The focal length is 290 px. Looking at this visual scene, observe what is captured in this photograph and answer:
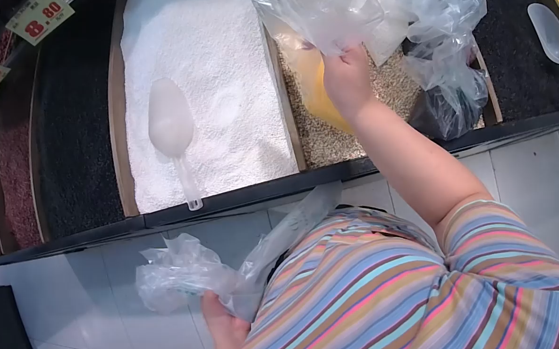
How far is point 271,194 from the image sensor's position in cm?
55.0

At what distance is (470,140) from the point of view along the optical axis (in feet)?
1.566

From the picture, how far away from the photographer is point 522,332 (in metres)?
0.120

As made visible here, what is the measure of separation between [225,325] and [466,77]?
1.805ft

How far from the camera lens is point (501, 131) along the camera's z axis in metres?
0.461

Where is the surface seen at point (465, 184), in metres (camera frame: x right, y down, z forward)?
(0.229, 0.011, 0.307)

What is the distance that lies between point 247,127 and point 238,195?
135 millimetres

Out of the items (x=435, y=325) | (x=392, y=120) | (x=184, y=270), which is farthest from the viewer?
(x=392, y=120)

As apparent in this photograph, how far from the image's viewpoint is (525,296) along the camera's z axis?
0.136 meters

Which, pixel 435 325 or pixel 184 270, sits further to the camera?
pixel 184 270

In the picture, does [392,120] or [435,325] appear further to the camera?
[392,120]

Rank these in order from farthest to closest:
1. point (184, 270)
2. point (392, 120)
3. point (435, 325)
1. point (392, 120)
2. point (184, 270)
3. point (435, 325)

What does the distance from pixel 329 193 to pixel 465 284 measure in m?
0.368

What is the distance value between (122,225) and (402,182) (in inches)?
23.92

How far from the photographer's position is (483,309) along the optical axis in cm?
15.5

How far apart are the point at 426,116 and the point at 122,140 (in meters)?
0.643

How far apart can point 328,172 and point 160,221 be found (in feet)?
1.212

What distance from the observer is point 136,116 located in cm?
62.4

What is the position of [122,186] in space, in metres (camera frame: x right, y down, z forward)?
(-0.350, 0.024, 0.576)

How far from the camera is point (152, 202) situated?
0.609 m

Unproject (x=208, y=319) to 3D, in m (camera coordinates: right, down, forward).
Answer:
(-0.110, 0.210, 0.380)

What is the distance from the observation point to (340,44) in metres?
0.309
